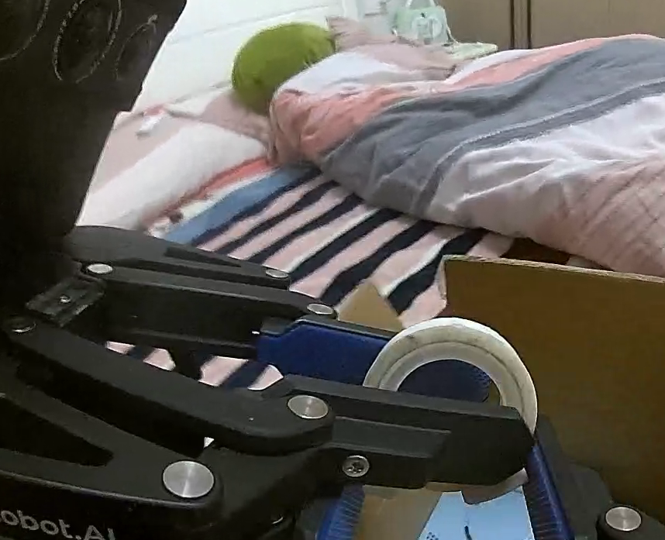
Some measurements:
pixel (428, 402) camera range (m): 0.087
pixel (96, 360) ↔ pixel (144, 335) distance (m): 0.042
farther from camera (pixel (96, 360) vs pixel (144, 335)): pixel (144, 335)
further back: pixel (387, 180) or pixel (191, 150): pixel (191, 150)
